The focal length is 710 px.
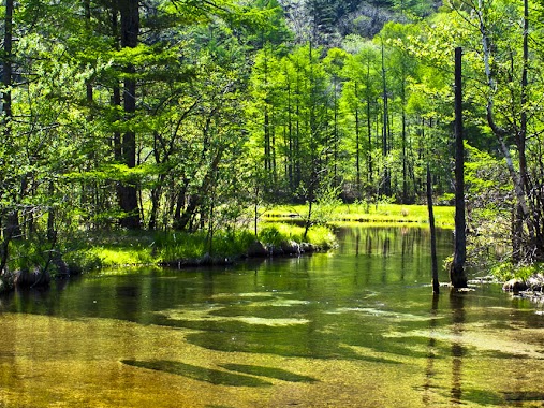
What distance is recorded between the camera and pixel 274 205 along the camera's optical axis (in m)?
28.7

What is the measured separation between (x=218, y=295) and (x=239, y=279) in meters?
3.37

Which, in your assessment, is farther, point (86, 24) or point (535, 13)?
point (86, 24)

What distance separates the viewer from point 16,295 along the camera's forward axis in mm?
15779

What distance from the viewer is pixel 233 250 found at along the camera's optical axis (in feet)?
83.6

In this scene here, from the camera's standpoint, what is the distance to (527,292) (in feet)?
59.3

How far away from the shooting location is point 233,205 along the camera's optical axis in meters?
25.5

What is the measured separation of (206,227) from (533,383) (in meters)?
20.1

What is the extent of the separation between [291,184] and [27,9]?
4161 cm

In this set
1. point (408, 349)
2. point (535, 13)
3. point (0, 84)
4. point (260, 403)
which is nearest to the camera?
point (260, 403)

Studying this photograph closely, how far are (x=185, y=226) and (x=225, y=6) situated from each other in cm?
940

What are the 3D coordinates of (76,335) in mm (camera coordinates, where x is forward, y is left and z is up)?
(11375, 3137, -2112)

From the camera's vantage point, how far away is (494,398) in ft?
26.3

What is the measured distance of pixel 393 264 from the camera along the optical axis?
81.0ft

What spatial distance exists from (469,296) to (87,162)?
1224 centimetres

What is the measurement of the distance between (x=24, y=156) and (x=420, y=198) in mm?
50734

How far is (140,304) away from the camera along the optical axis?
49.1 ft

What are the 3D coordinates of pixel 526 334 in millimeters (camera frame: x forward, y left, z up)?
(12480, -4416, -2265)

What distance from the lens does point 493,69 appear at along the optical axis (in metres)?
20.5

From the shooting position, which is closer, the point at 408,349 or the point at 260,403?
the point at 260,403

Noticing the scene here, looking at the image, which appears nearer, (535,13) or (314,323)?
(314,323)

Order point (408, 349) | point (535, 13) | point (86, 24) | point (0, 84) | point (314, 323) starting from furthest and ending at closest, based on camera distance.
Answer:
point (86, 24) > point (535, 13) > point (0, 84) > point (314, 323) > point (408, 349)

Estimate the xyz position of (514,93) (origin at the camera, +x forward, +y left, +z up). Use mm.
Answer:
(19127, -6431, 2917)
